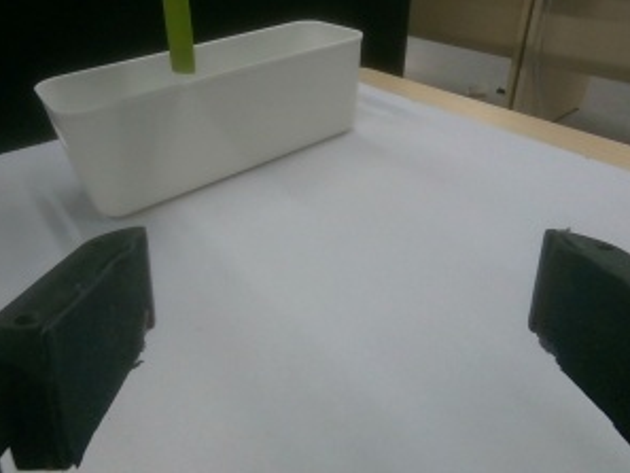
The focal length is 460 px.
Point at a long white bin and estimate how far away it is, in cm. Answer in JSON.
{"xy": [160, 128], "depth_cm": 34.4}
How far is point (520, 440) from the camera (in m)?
0.205
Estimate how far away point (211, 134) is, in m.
0.371
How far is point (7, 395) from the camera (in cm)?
6.3
